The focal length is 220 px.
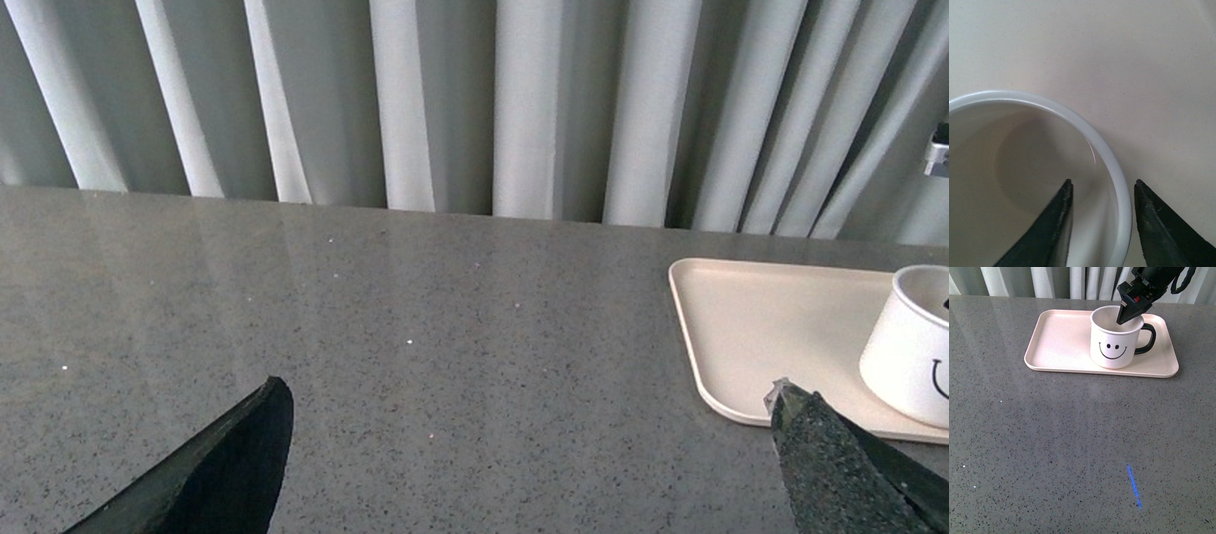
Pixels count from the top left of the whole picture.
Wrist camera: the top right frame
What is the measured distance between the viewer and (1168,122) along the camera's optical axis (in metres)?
0.164

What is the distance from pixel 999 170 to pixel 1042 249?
11.6 cm

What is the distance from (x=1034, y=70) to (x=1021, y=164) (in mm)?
70

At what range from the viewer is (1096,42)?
6.37 inches

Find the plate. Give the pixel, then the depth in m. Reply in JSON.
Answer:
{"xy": [1130, 72], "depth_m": 0.162}

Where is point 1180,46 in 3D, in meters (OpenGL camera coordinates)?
(0.072, 0.064, -0.161)

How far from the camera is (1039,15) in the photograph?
161 millimetres

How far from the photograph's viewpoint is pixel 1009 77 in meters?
0.163

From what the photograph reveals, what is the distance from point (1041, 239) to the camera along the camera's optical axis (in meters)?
0.064

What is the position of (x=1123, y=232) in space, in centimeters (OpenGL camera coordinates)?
(1.5, -3.7, -8.0)

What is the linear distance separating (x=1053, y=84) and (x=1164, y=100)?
0.082 m

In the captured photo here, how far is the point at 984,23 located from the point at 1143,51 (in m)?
0.118

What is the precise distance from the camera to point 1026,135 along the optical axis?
0.538 ft

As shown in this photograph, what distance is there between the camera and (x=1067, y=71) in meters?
0.163

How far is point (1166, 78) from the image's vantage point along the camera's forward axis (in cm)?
16.2
